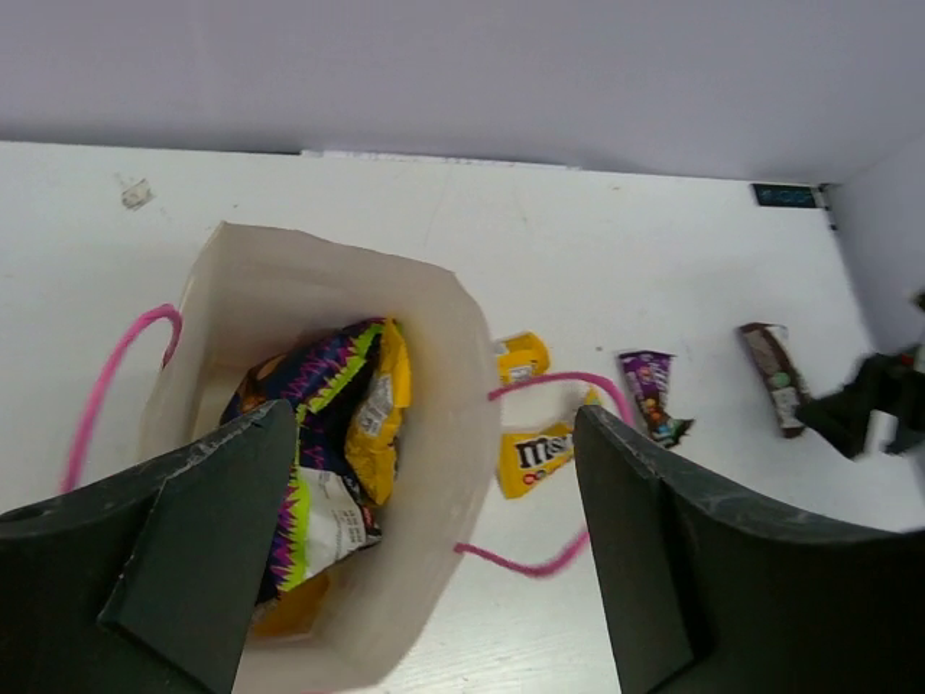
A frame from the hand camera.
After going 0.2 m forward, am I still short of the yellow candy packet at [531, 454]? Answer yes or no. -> no
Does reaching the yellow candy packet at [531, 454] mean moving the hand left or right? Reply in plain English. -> Right for the yellow candy packet at [531, 454].
